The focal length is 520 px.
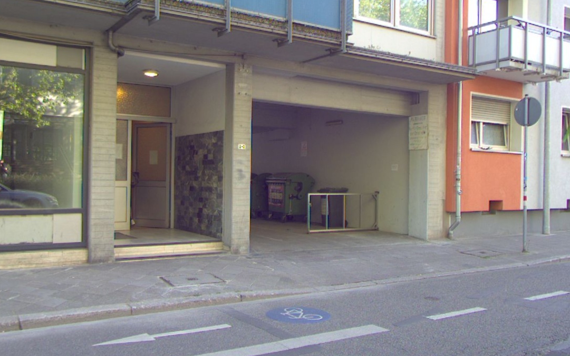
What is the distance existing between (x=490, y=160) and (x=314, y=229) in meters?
4.86

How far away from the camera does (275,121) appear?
16.3 metres

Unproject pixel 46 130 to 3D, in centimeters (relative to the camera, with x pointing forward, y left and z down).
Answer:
(1033, 497, -94)

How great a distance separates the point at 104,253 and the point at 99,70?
2.79m

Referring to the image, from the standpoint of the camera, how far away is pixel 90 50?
7.82 m

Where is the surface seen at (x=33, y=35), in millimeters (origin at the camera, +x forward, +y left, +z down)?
(7240, 3680, -2010)

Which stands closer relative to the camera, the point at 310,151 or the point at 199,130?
the point at 199,130

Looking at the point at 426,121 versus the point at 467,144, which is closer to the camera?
the point at 426,121

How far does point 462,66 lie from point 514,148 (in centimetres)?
375

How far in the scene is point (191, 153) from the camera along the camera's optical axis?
10.5 m

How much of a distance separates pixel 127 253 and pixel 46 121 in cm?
389

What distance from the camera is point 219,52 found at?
9189 mm

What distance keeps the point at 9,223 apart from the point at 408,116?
9.21 meters

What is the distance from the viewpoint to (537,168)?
1495cm

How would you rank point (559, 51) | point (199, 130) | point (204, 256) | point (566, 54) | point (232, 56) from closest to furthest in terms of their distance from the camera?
1. point (204, 256)
2. point (232, 56)
3. point (199, 130)
4. point (559, 51)
5. point (566, 54)

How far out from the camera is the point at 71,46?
7.80 meters

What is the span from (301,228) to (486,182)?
4.80m

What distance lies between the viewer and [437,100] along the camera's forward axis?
12.8 meters

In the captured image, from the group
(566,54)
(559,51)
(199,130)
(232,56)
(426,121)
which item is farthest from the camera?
(566,54)

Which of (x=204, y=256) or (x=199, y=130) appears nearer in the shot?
(x=204, y=256)

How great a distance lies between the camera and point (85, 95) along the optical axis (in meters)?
7.77

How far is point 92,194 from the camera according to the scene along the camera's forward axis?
7892 millimetres

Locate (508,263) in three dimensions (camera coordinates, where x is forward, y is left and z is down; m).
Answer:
(10.00, -4.04, 1.50)
